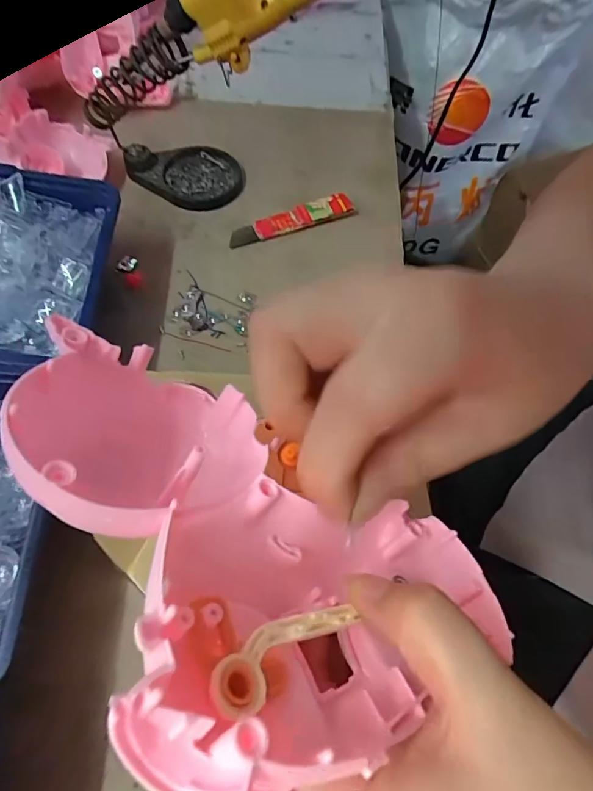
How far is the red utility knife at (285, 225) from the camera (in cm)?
36.5
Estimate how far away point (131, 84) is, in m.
0.31
